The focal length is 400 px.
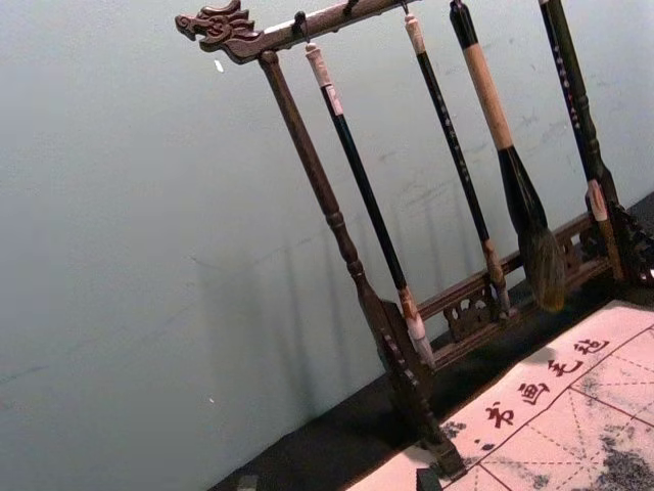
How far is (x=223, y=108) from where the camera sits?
35.0 cm

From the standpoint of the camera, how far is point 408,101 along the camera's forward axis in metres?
0.404

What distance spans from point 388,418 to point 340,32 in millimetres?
326

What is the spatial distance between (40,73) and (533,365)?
412mm

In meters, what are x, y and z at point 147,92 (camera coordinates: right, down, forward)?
(-0.149, -0.121, 0.329)

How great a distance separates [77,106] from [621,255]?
0.426 metres

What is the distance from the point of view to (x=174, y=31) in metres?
0.324

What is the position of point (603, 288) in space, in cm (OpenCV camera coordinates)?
(20.0, 3.6, 29.0)

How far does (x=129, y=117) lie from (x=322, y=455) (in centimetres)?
30.0

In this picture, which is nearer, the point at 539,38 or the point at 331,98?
the point at 331,98

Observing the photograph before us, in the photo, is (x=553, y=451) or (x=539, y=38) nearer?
(x=553, y=451)

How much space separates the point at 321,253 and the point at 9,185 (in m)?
0.263

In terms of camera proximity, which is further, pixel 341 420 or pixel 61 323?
pixel 61 323

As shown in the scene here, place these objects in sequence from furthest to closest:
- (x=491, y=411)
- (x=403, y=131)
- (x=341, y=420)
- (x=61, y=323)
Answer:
(x=403, y=131) → (x=61, y=323) → (x=341, y=420) → (x=491, y=411)

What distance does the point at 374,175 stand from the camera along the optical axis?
0.406m

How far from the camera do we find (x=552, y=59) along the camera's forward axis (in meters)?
0.448

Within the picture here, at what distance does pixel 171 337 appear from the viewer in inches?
14.48

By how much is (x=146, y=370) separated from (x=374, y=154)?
0.973 feet

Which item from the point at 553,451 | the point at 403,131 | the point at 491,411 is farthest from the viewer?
the point at 403,131

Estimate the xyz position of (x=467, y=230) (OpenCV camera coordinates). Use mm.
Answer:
(149, -9, 432)

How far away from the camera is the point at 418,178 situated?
1.368 feet

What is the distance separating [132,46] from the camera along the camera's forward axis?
1.045 ft

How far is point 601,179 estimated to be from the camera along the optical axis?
0.286 m
